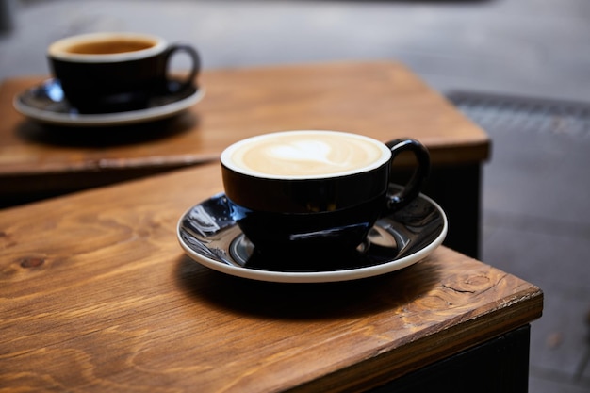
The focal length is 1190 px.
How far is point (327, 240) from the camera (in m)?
0.66
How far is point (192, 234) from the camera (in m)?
0.69
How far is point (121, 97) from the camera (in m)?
1.04
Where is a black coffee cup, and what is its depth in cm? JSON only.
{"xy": [315, 188], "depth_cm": 64.0}
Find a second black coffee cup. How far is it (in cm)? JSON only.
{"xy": [117, 70], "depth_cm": 102.8}
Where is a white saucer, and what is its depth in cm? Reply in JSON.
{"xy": [368, 260], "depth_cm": 67.0}
